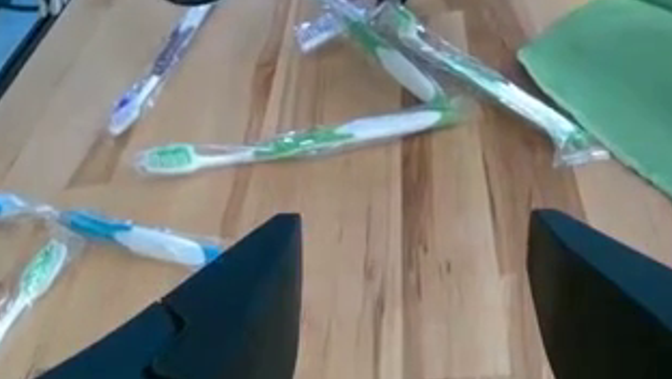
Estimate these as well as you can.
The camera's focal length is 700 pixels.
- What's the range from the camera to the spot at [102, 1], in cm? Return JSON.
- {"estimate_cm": 62.1}
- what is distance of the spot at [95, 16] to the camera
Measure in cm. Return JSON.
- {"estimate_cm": 60.1}
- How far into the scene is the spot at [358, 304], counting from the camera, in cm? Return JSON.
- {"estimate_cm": 32.1}
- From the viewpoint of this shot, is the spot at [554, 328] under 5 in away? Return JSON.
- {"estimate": true}
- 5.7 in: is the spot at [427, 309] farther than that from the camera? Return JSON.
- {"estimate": true}
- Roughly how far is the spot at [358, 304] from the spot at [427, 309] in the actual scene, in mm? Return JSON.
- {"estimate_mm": 32}
